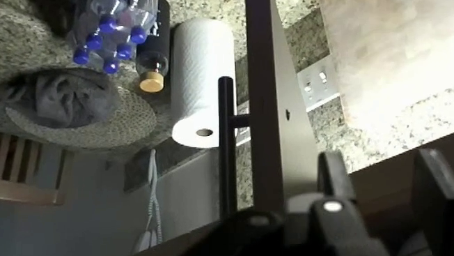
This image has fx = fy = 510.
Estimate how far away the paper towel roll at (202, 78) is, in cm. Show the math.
Physical size ≈ 31.9 cm
Edge pixels: (202, 19), (202, 148)
Size in the image = 148 - 19 = 129 px
Depth = focal length * physical size / size in the image = 510 * 31.9 / 129 = 126.1 cm
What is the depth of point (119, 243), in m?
1.62
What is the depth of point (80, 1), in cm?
106.7
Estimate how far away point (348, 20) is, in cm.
110.3
